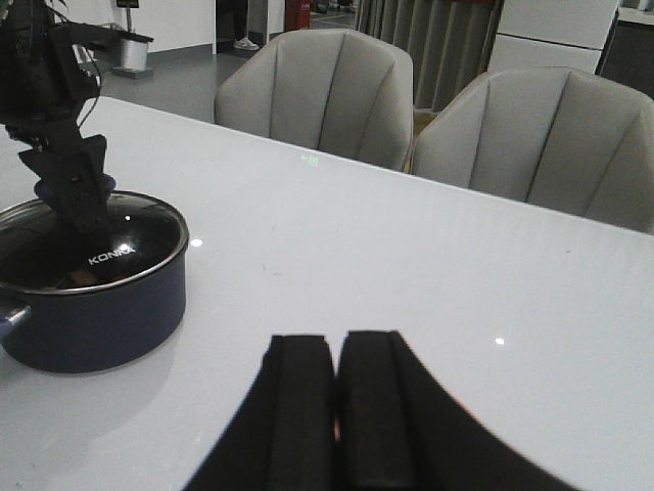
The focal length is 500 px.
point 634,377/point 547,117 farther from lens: Point 547,117
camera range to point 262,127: 1199 mm
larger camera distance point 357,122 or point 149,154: Point 357,122
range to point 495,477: 64 mm
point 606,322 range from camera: 547 mm
